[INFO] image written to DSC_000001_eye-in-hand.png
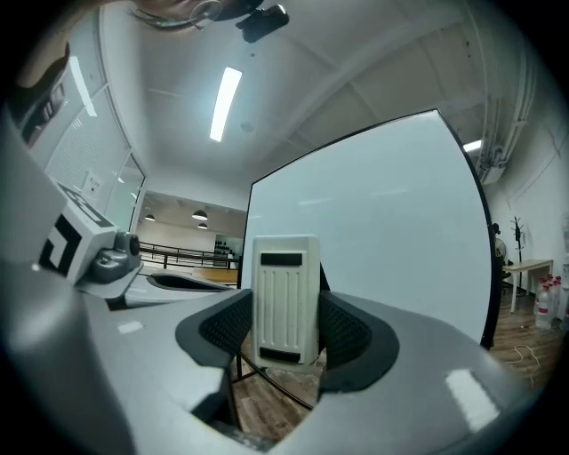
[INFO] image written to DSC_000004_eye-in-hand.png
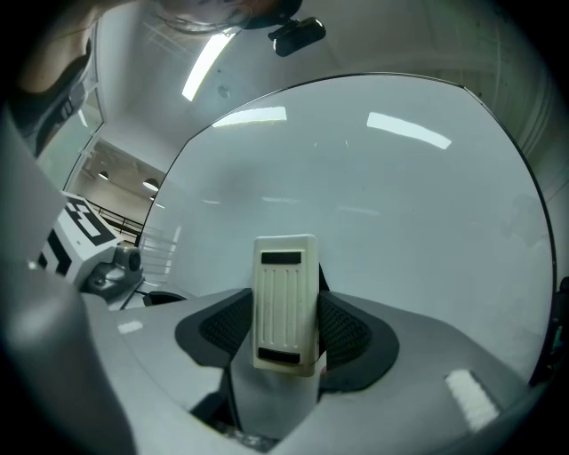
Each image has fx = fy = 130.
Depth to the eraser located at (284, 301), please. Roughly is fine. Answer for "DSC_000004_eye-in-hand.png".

roughly 70mm

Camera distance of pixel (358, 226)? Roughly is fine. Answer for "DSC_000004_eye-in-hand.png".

roughly 133mm

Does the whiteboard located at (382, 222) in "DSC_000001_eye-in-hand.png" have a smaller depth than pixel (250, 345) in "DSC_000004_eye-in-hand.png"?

nope

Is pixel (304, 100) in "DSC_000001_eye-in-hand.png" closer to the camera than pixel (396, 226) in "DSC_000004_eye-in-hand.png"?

nope

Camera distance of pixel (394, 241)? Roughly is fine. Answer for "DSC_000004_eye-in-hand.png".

roughly 112mm

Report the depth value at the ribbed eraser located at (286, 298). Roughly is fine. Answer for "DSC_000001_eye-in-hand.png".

roughly 70mm

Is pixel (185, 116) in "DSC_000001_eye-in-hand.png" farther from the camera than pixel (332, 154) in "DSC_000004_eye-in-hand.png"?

yep

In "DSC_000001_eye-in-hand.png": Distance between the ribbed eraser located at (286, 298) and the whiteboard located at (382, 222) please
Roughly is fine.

roughly 490mm

